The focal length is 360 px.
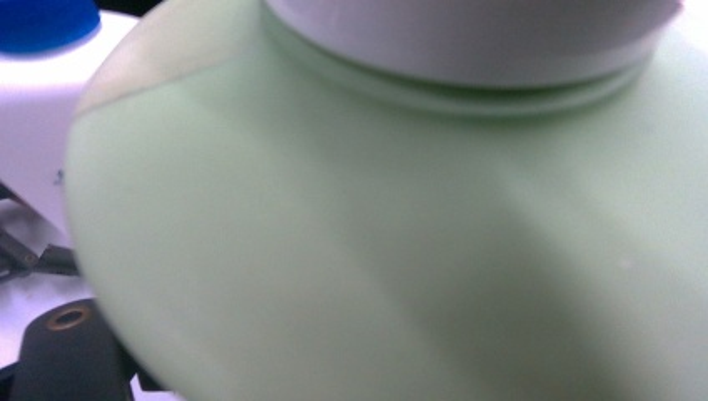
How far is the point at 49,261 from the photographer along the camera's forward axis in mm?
262
